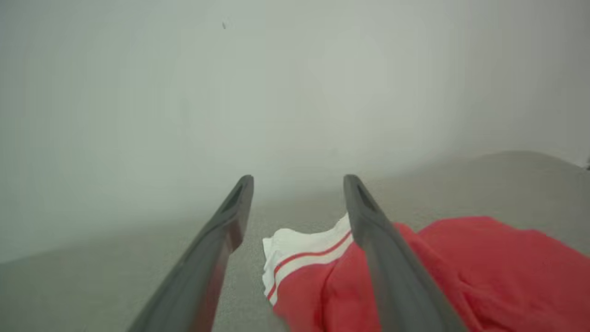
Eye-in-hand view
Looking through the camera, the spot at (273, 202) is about 49.6 centimetres away.
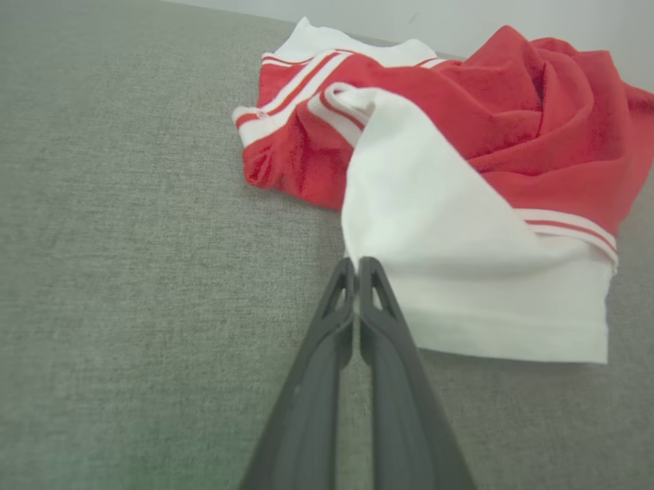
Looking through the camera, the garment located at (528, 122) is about 17.6 centimetres away.
